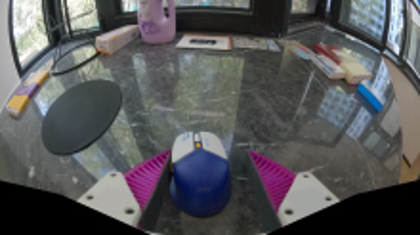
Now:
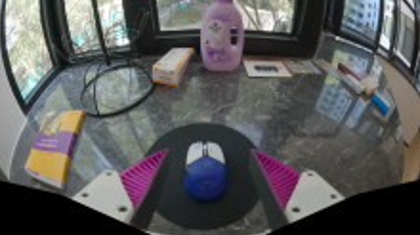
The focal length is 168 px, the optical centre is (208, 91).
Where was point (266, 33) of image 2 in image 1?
[216, 8]
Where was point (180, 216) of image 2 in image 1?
[48, 137]
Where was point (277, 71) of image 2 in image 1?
[214, 44]
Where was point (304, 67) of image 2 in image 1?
[257, 44]
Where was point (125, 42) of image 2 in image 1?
[98, 23]
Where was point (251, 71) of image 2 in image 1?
[182, 43]
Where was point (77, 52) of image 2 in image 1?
[67, 32]
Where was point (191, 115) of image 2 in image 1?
[101, 74]
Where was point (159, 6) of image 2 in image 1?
out of view
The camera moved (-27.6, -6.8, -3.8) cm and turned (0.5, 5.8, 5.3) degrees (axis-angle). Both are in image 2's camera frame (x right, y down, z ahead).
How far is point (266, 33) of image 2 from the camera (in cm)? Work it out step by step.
In image 1: (216, 8)
Lens distortion: too large to triangulate
Depth ≈ 58.7 cm
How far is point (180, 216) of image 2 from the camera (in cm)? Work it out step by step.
In image 1: (48, 137)
Lens distortion: too large to triangulate
Depth ≈ 19.5 cm
